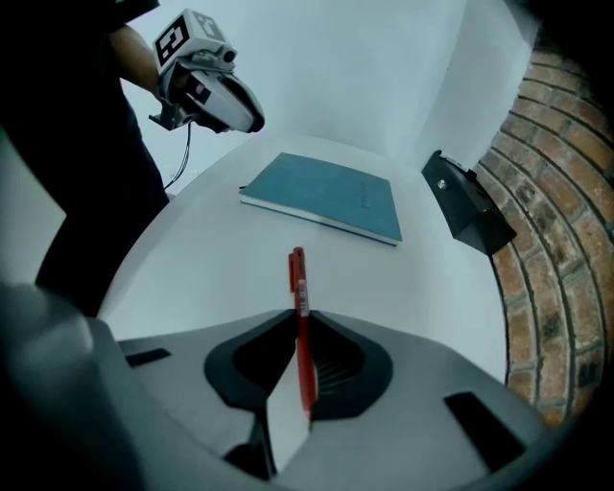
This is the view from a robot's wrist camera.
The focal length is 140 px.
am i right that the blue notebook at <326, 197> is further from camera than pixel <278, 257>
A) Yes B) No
A
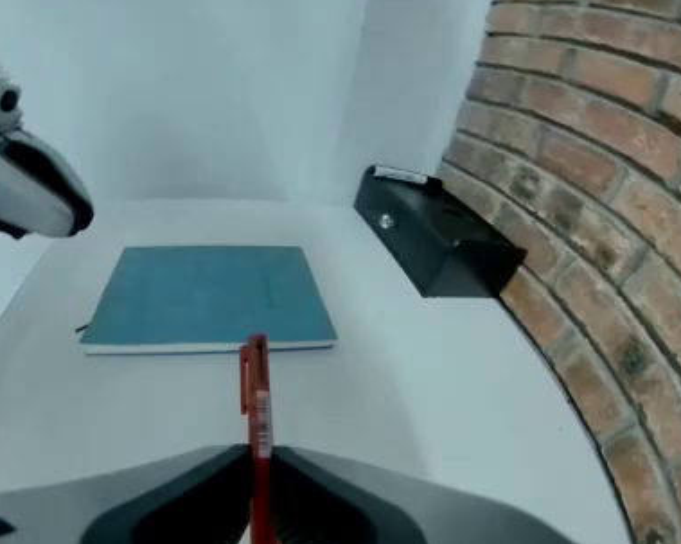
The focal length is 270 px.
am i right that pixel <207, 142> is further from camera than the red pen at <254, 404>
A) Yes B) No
A
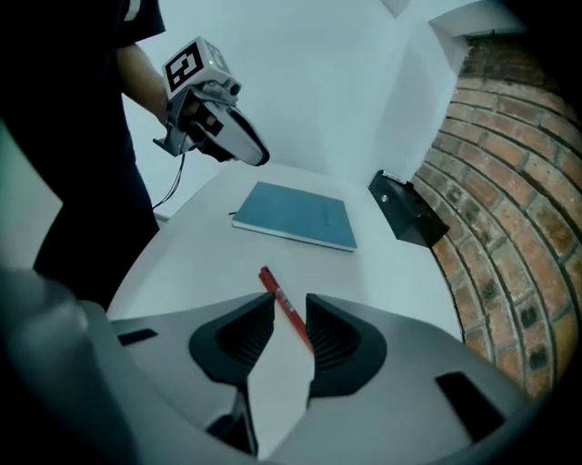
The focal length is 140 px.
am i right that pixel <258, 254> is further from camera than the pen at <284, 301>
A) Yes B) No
A
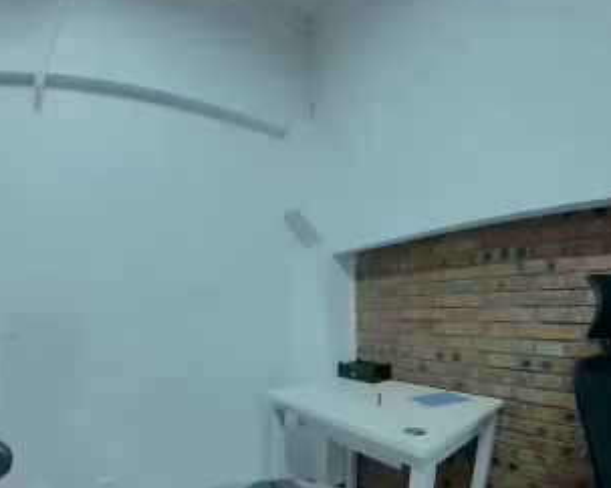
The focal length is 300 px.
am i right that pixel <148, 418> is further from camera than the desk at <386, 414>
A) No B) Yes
B
